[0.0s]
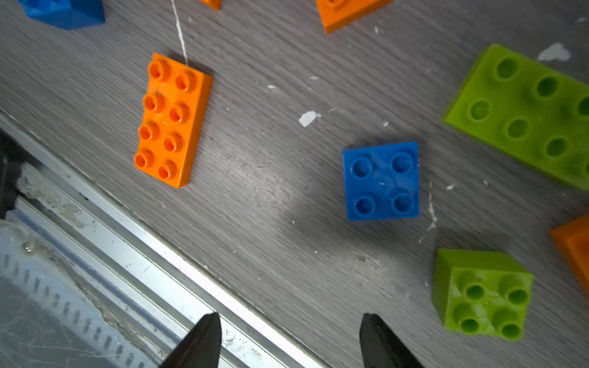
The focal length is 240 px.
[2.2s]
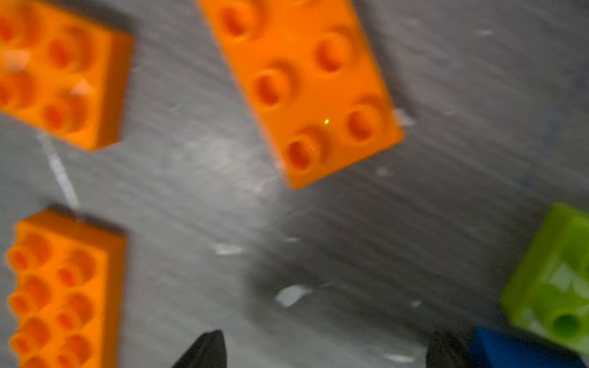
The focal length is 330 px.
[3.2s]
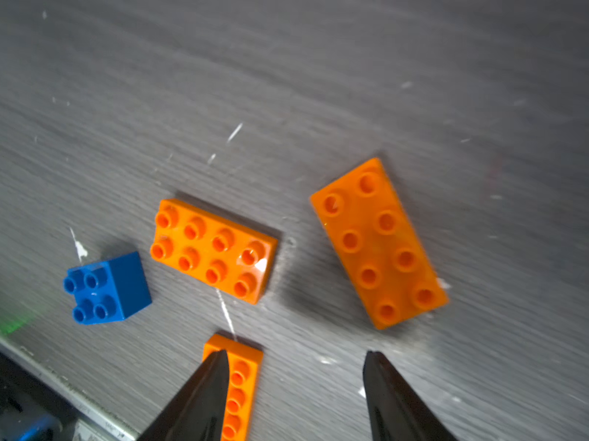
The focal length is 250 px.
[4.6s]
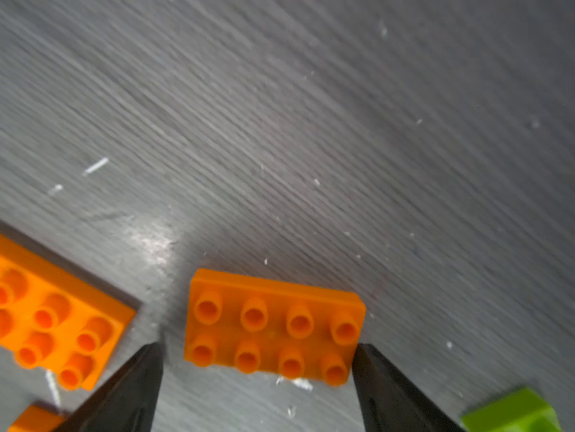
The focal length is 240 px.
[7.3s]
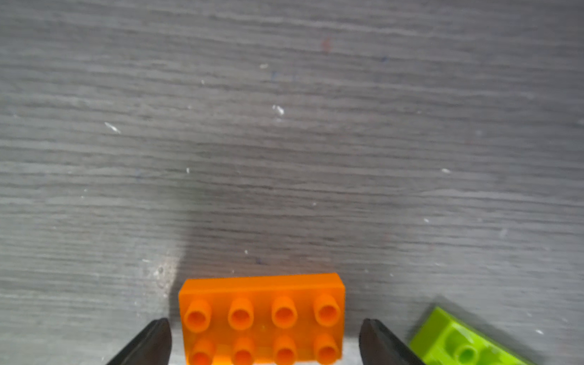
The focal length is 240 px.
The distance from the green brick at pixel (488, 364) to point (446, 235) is 0.049 metres.
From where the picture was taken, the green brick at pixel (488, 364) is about 0.097 metres away.
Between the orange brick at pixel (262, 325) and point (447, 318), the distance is 0.074 metres.
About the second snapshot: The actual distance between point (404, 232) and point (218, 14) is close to 0.070 metres.
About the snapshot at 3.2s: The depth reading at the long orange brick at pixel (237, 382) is 0.129 metres.
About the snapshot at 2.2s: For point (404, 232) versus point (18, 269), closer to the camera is point (404, 232).
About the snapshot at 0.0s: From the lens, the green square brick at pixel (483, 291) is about 0.098 metres away.
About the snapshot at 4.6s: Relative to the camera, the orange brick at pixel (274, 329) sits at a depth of 0.082 metres.
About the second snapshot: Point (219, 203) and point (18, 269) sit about 0.069 metres from each other.
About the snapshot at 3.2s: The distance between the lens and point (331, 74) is 0.104 metres.
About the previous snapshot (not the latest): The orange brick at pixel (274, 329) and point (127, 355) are 0.064 metres apart.
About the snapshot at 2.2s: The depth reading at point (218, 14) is 0.075 metres.
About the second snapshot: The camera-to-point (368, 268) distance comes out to 0.096 metres.
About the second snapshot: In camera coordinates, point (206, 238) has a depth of 0.109 metres.
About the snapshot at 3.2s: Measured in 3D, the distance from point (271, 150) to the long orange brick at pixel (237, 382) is 0.111 metres.
